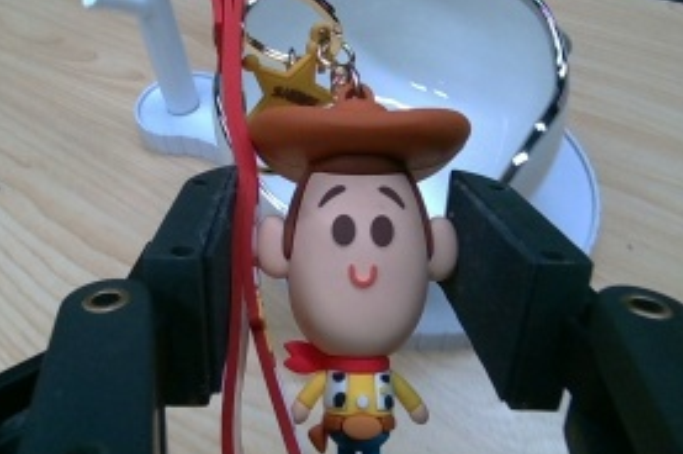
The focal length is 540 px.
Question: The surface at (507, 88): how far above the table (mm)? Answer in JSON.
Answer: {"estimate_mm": 64}

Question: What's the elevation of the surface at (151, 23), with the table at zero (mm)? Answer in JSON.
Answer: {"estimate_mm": 74}

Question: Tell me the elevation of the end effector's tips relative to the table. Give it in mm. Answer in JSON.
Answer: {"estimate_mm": 128}

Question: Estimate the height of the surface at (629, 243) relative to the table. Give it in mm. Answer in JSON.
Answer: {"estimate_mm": 0}

